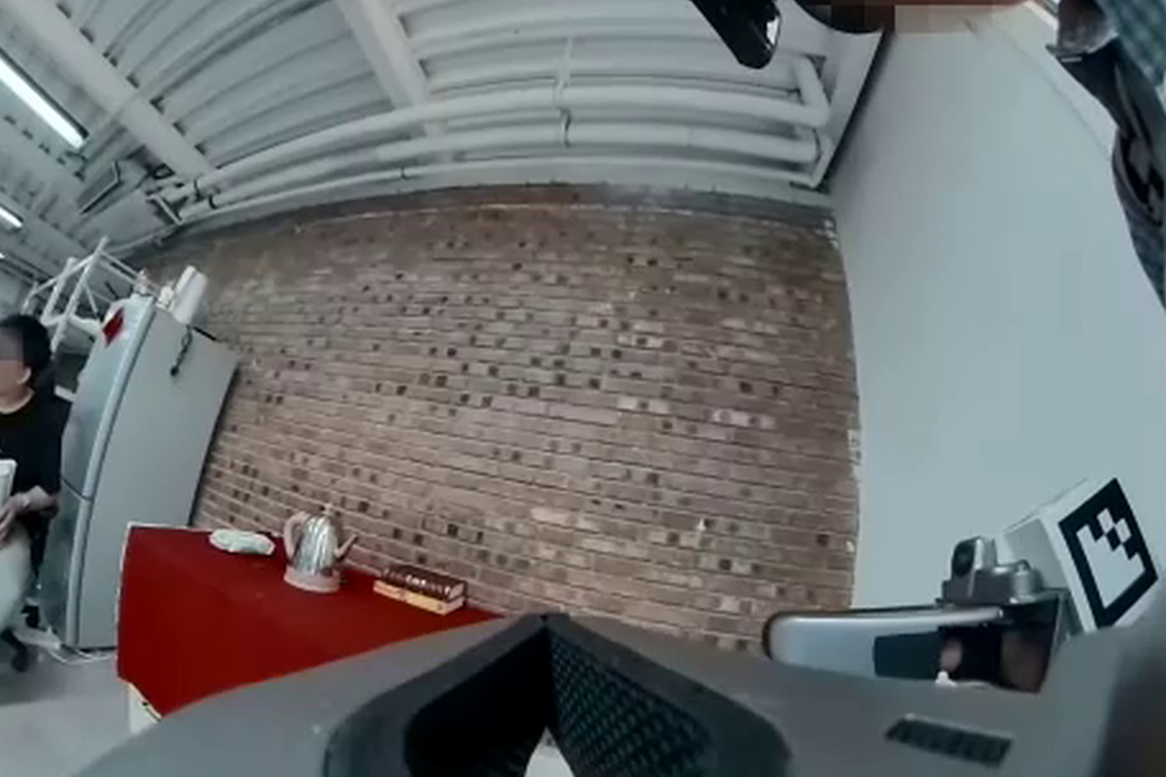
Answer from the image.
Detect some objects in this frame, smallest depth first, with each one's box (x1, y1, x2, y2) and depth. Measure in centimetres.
silver teapot: [284, 509, 358, 593], 95.4 cm
book: [381, 565, 465, 598], 106.5 cm

